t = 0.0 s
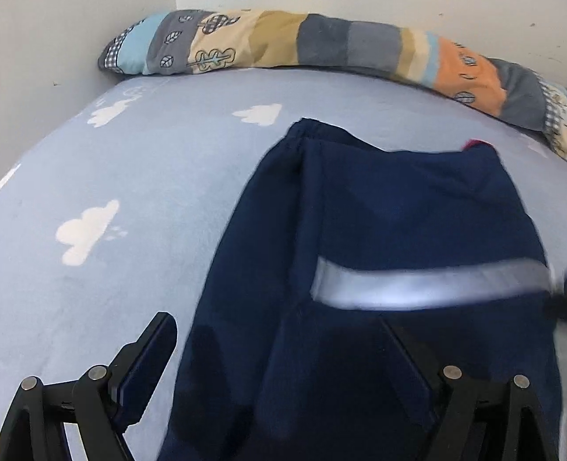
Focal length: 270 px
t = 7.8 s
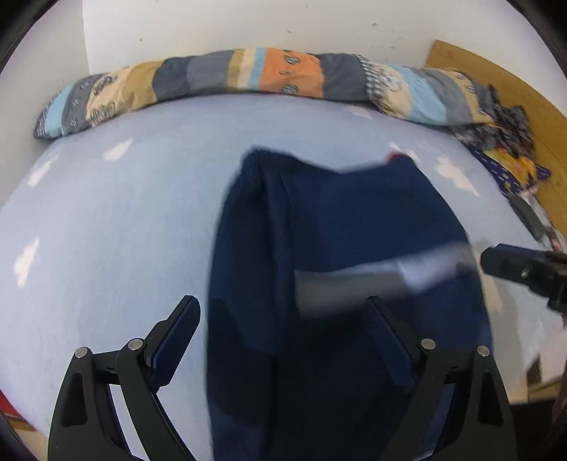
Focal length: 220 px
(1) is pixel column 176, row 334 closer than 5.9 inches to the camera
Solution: Yes.
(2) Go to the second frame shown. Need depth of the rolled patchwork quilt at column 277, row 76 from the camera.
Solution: 17.9 inches.
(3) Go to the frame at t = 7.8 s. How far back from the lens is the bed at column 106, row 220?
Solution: 9.3 inches.
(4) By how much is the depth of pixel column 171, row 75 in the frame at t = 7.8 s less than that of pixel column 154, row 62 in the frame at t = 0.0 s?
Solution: 5.6 inches.
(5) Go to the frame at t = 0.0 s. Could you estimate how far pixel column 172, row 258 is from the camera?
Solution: 8.8 inches.
